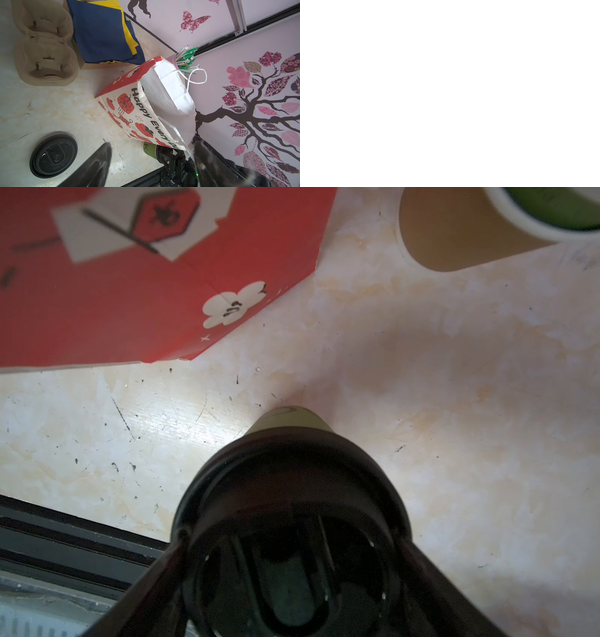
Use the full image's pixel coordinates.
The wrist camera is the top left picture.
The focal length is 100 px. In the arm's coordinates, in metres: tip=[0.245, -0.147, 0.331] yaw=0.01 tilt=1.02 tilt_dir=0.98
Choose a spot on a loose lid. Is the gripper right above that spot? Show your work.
Loose lid: at (53, 156)
Where the gripper would land: (77, 133)
Gap right in the picture ~ -0.045 m
Gap up in the picture ~ -0.046 m
Picture right, in the arm's axes = (cos(yaw), sin(yaw)) = (cos(0.01), sin(0.01)) = (1.000, 0.010)
Picture up, in the arm's axes = (-sin(yaw), cos(yaw)) = (-0.010, 1.000)
Move = gap right * picture right + gap up * picture up = -0.045 * (1.000, 0.010) + (-0.046) * (-0.010, 1.000) = (-0.045, -0.046) m
Target = tip + move = (0.245, -0.147) + (-0.045, -0.046) = (0.200, -0.193) m
Distance to move = sqrt((-0.045)**2 + (-0.046)**2) = 0.064 m
Lined up (within 0.02 m)? 0.064 >= 0.02, so no
